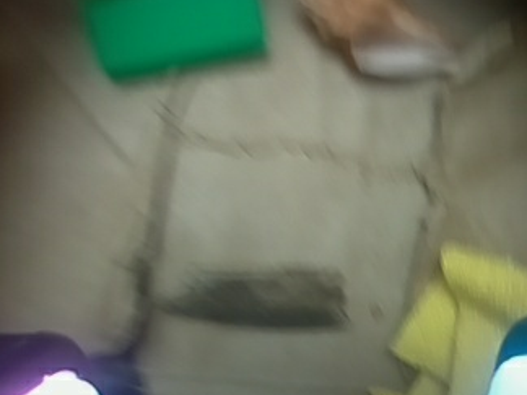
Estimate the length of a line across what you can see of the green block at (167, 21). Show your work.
True span ≈ 6.2 cm
Opposite edges: (88, 35), (259, 5)
Span in pixels = √((259 − 88)² + (35 − 5)²) = 174 px
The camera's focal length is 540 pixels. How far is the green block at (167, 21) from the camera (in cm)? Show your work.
Distance from the camera = focal length × true span / span in pixels = 540 × 6.2 / 174 = 19.2 cm
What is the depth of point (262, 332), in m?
0.205
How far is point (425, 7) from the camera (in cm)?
20.4
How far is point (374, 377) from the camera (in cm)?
20.6
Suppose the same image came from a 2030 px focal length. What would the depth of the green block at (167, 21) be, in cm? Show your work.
Distance from the camera = focal length × true span / span in pixels = 2030 × 6.2 / 174 = 72.3 cm
